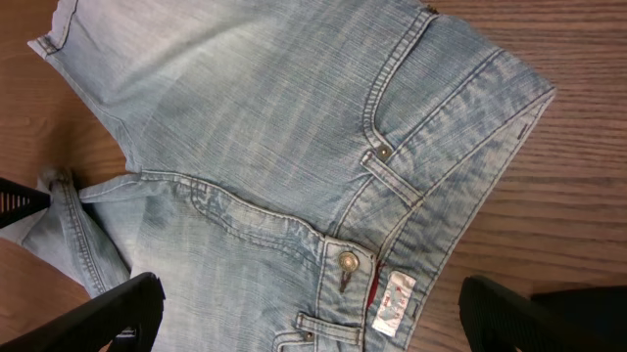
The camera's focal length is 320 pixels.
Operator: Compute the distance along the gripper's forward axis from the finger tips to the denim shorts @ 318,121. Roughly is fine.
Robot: approximately 8 in
